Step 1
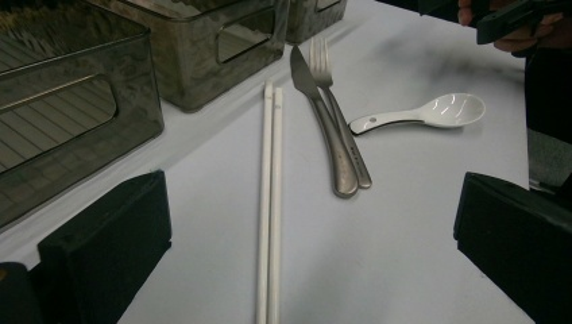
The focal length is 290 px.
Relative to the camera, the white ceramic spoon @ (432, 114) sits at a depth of 27.6cm.
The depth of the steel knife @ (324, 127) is 24.8cm.
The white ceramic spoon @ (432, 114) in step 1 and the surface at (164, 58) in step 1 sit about 23.9cm from each other.
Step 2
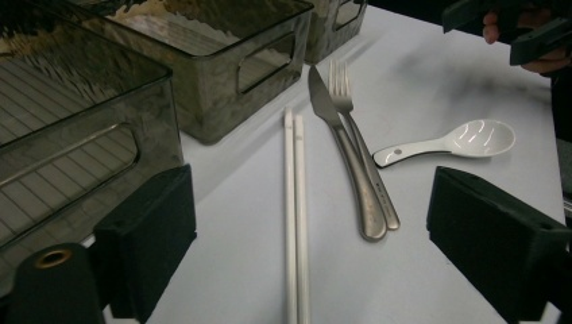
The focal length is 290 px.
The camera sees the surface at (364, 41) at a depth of 41.9cm.
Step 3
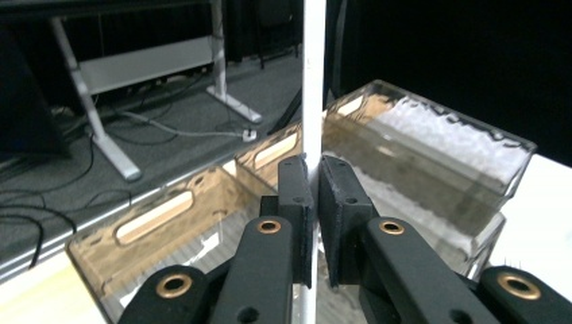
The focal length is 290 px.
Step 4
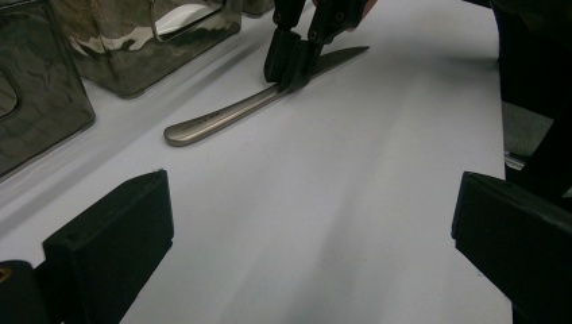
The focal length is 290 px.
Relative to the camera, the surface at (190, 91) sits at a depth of 22.7cm.
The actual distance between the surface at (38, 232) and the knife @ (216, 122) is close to 11.5cm.
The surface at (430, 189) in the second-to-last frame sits 36.0cm from the camera.
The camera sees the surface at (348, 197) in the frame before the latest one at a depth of 8.1cm.
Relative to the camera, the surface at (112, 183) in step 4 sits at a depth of 16.5cm.
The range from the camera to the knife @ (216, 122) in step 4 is 20.6cm.
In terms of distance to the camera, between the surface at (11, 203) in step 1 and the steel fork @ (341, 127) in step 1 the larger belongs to the steel fork @ (341, 127) in step 1.
